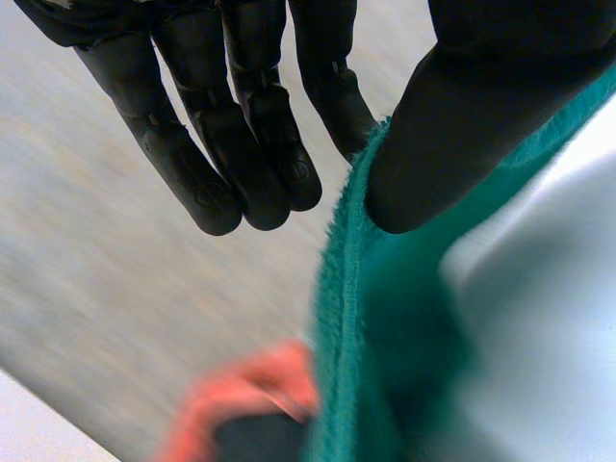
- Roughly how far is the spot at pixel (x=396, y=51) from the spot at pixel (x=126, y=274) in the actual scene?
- 0.574 metres
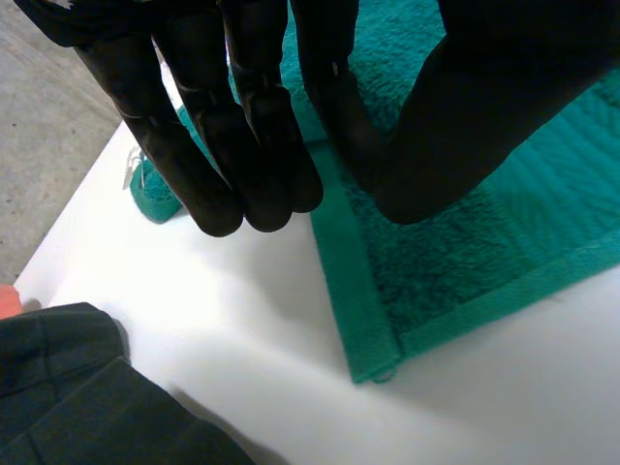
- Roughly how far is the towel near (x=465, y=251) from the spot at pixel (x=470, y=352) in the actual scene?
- 0.028 metres
